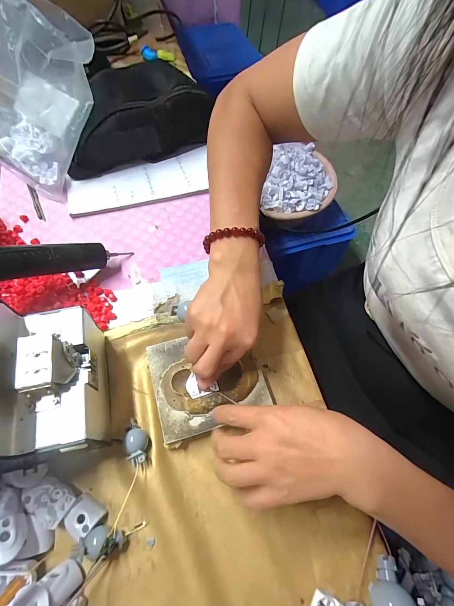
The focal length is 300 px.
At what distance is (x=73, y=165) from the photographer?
1.568 ft

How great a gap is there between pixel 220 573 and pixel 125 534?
93 millimetres

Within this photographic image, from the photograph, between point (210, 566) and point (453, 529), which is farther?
point (210, 566)

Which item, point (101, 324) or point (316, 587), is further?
point (101, 324)

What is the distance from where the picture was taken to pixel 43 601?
0.771ft

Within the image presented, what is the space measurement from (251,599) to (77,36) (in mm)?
713

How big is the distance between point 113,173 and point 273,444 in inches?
18.81

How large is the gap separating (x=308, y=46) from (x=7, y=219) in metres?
0.46

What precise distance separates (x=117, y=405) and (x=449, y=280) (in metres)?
0.33

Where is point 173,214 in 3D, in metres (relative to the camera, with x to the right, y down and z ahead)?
(-0.082, -0.137, 0.468)

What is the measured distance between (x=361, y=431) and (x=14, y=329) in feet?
1.03

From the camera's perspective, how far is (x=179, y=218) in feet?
1.52

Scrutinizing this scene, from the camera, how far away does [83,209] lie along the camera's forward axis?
46.5cm

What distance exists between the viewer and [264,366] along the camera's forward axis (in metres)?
0.36

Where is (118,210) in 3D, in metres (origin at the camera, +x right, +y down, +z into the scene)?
(-0.166, -0.142, 0.466)

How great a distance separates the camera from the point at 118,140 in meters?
0.47

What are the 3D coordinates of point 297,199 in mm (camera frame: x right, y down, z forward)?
(203, -301, 880)

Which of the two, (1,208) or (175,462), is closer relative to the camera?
(175,462)

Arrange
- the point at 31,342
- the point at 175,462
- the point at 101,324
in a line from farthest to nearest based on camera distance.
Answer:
the point at 101,324, the point at 175,462, the point at 31,342

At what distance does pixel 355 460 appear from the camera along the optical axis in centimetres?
21.6

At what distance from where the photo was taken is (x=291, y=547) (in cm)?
28.7

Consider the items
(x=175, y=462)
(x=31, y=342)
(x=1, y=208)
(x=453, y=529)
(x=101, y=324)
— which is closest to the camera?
(x=453, y=529)

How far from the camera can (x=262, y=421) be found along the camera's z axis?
9.61 inches
